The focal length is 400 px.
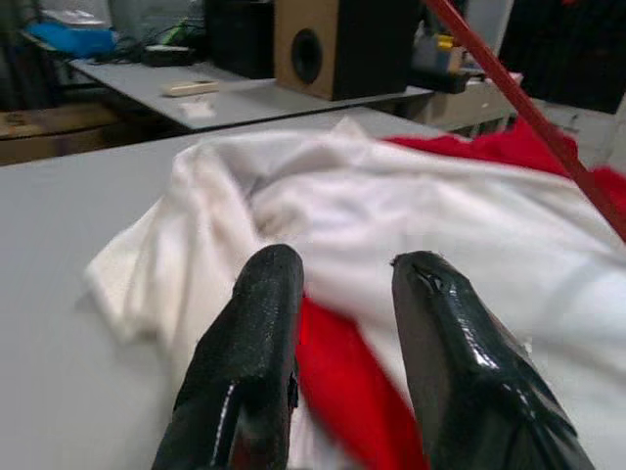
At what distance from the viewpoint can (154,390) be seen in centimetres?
22.9

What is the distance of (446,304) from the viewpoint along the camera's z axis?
71 mm

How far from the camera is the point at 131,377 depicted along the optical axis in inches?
9.25

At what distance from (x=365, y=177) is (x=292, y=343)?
276 millimetres

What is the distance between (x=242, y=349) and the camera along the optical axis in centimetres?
6.2

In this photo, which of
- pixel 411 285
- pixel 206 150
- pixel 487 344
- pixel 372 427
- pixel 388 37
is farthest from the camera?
pixel 388 37

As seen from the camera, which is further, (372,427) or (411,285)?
(372,427)

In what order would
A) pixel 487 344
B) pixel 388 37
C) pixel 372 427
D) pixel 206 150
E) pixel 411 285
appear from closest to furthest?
pixel 487 344 → pixel 411 285 → pixel 372 427 → pixel 206 150 → pixel 388 37

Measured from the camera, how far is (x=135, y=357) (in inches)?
9.68

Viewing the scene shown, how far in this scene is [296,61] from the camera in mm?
966

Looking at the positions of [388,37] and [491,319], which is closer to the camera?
[491,319]

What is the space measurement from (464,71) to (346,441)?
3.649 ft

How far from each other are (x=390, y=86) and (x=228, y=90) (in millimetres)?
394

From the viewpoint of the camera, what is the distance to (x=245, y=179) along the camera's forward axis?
0.345 m

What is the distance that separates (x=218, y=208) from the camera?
28.2 centimetres

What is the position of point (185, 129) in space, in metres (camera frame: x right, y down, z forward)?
(-0.255, -0.209, 0.766)

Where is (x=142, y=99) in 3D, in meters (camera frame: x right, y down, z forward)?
(-0.389, -0.308, 0.877)

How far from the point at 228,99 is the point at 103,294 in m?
0.695

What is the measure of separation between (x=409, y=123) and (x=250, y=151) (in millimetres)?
534

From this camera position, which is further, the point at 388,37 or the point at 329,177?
the point at 388,37

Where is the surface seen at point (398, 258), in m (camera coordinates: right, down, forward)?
(0.020, 0.005, 0.097)

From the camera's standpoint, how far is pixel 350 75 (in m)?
0.894

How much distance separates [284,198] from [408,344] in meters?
0.250
